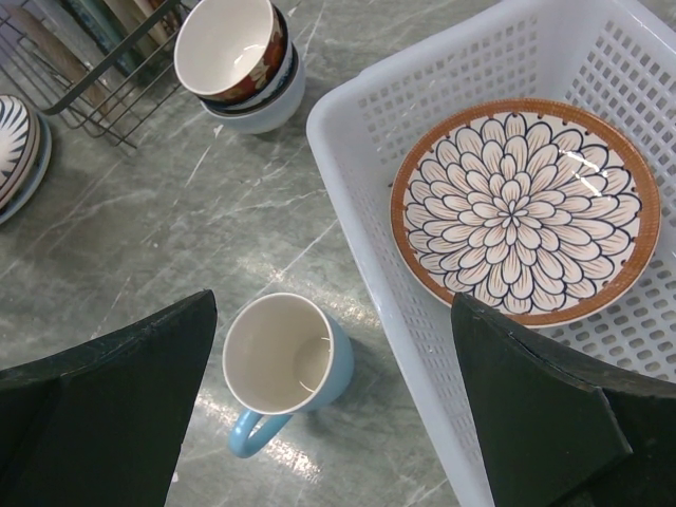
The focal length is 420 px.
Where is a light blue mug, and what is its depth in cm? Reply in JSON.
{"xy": [287, 353], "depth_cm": 35.6}
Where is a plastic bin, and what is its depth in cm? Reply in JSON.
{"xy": [597, 55], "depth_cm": 33.7}
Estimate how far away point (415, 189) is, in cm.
37.6
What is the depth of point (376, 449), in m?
0.340
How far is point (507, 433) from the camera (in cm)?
9.7
